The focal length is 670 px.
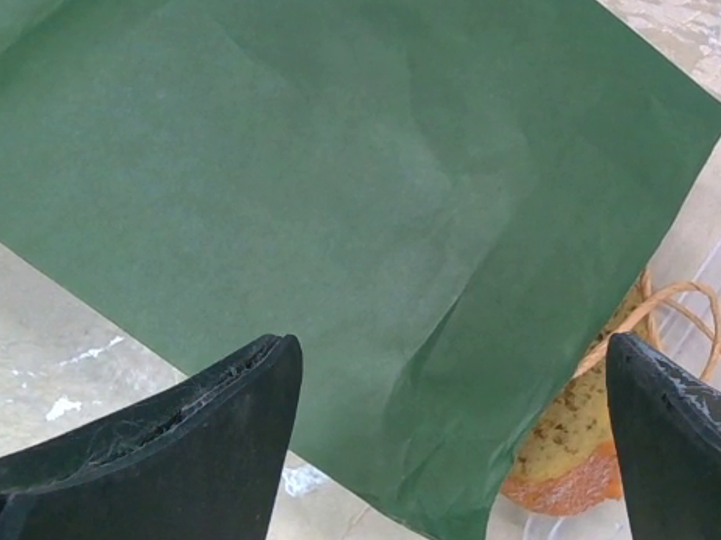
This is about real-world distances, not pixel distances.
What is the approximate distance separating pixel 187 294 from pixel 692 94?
0.199 m

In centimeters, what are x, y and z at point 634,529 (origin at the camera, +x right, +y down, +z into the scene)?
(5.0, 4.8, 11.9)

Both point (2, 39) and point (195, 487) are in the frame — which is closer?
point (195, 487)

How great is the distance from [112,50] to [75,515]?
7.60 inches

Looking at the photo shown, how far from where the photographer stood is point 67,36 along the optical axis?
233 millimetres

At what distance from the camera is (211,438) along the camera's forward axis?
0.106 meters

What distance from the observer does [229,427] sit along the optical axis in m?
0.112

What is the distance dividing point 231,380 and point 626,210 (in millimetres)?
166

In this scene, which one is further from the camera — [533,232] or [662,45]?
[662,45]

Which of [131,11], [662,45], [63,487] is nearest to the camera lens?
[63,487]

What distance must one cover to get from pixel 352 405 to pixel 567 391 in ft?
0.378

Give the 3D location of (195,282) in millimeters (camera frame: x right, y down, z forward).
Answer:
(-49, 3, 217)

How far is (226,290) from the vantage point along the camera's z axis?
217 mm

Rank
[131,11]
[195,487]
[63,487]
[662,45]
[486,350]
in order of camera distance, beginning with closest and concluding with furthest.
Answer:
[63,487] → [195,487] → [486,350] → [131,11] → [662,45]

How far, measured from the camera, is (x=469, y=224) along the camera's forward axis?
224mm

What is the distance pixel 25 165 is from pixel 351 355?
0.115 metres

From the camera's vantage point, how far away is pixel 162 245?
0.219 metres

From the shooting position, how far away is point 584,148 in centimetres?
23.3

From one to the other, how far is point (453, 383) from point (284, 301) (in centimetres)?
5.9

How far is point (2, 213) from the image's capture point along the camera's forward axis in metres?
0.221

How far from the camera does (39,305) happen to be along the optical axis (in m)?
0.325

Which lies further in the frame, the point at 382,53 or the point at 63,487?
the point at 382,53

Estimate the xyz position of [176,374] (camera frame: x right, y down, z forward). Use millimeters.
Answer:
(-79, 46, 318)
